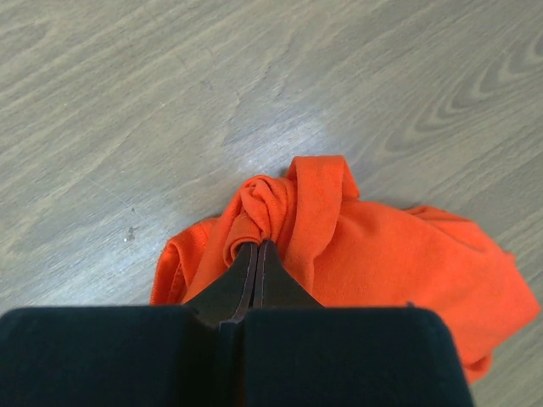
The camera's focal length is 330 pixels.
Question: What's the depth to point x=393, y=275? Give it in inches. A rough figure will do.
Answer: 6 in

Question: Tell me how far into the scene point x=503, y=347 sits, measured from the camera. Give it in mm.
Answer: 218 mm

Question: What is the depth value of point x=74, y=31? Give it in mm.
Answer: 185 mm

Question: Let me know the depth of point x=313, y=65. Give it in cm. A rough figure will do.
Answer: 20 cm

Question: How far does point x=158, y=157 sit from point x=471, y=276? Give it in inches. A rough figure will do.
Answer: 7 in

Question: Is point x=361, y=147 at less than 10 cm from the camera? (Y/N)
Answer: N

